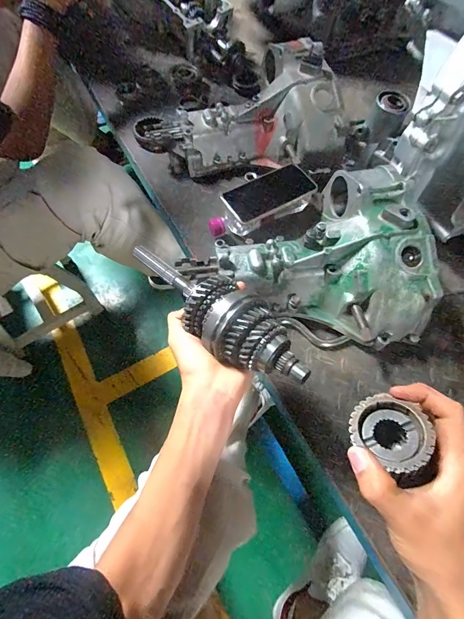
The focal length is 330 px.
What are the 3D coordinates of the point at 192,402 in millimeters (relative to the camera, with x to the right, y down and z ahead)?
(-40, 95, 333)

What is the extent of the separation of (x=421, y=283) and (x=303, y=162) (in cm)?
34.0

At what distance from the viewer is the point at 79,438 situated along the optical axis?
3.653 ft

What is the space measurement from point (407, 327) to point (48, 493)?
3.790 ft

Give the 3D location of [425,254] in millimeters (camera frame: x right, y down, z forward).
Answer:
(267, -76, 451)

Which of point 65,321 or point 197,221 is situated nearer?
point 197,221

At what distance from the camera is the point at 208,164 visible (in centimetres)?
66.3

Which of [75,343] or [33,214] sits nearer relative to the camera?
[33,214]

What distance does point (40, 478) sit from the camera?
3.488 ft

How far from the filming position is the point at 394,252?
1.483ft

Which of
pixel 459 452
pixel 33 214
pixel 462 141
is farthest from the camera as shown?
pixel 33 214

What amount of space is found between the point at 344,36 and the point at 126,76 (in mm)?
544

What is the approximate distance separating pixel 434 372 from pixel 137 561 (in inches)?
18.95

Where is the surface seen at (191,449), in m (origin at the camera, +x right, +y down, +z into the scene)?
(-0.040, 0.140, 0.329)

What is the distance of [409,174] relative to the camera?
1.680 ft

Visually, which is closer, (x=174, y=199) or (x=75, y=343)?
(x=174, y=199)

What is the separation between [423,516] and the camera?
0.722 feet

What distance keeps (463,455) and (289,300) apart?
308 millimetres

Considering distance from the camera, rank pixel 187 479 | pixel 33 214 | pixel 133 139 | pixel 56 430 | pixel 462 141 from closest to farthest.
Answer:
pixel 187 479
pixel 462 141
pixel 33 214
pixel 133 139
pixel 56 430

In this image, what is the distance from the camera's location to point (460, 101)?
0.42 meters

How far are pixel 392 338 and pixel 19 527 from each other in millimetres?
1197

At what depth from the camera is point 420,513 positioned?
8.68 inches

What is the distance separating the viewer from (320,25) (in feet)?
2.61
